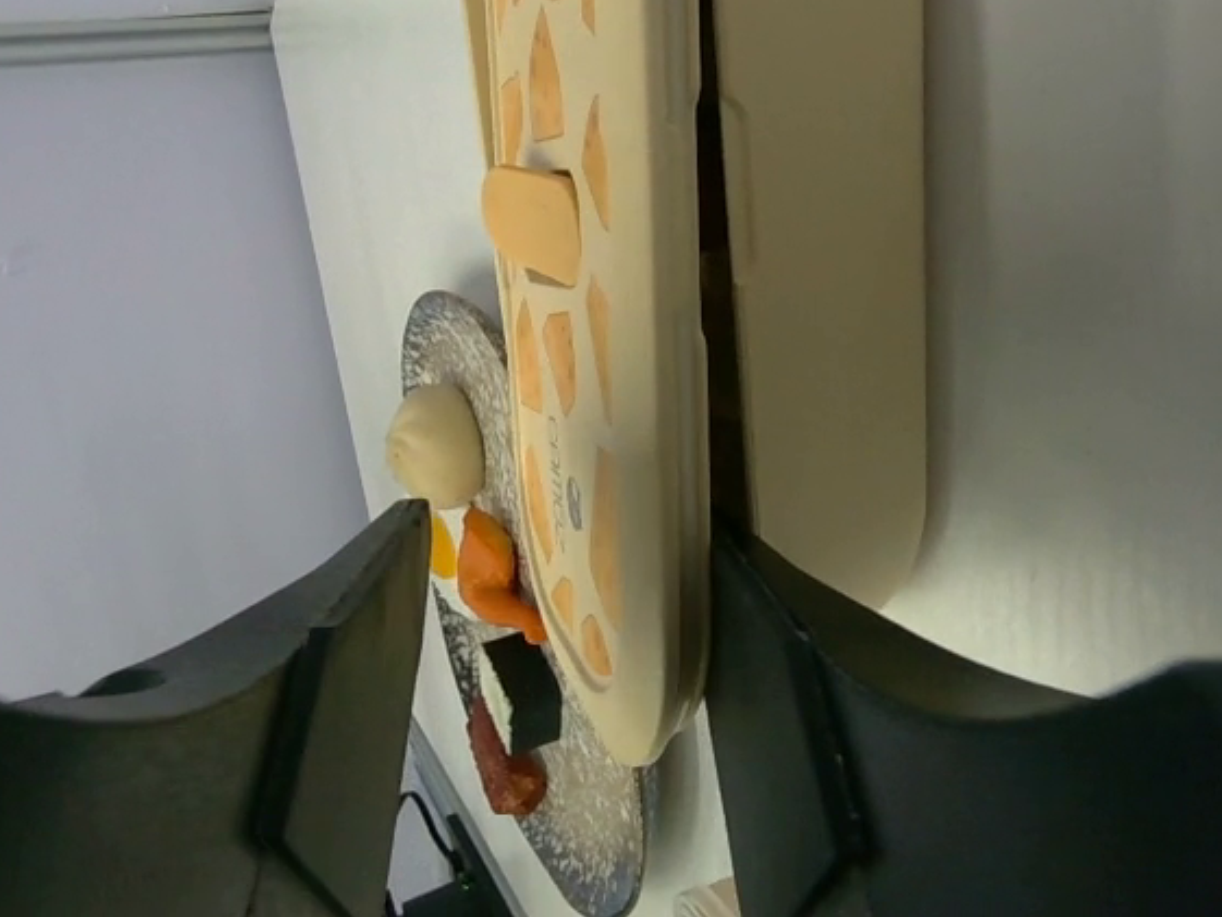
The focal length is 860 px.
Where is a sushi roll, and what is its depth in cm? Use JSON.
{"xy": [519, 689], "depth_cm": 35.8}
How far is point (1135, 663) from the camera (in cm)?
12.2
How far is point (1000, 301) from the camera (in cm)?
13.1
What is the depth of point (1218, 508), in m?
0.107
